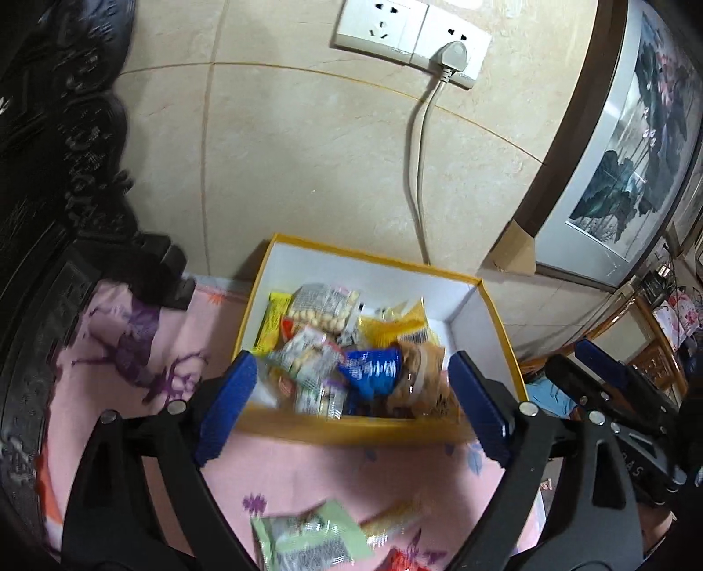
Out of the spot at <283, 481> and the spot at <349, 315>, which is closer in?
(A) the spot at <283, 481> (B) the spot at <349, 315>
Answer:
A
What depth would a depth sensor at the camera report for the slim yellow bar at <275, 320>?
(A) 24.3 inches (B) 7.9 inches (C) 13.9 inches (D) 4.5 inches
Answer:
C
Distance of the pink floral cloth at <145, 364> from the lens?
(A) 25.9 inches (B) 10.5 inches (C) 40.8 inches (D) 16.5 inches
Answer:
B
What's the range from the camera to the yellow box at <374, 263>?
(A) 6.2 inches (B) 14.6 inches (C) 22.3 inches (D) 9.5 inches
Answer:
B
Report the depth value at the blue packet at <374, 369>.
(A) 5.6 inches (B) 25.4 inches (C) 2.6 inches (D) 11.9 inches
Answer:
D
